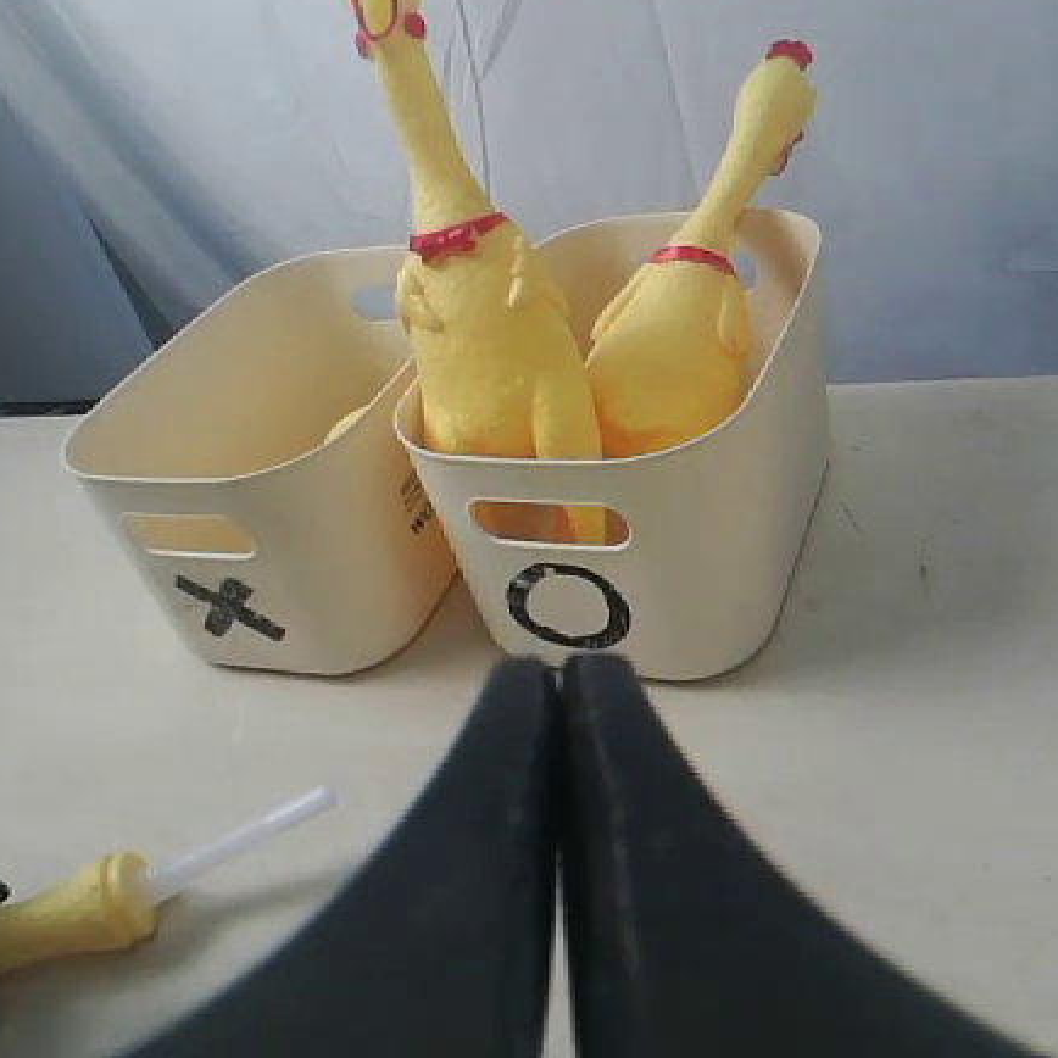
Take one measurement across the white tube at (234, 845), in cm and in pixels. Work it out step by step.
Physical size ≈ 8.9 cm
Edge pixels: (145, 890), (334, 795)
Size in pixels = √((334 - 145)² + (890 - 795)²) = 212 px
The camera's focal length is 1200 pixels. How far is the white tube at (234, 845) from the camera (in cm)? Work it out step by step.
Distance = focal length · physical size / size in pixels = 1200 · 8.9 / 212 = 50.4 cm
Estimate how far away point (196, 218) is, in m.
1.14
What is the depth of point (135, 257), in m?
1.25
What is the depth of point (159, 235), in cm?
121.2
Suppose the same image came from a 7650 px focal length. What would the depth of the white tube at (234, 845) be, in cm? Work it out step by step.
Distance = focal length · physical size / size in pixels = 7650 · 8.9 / 212 = 321.2 cm
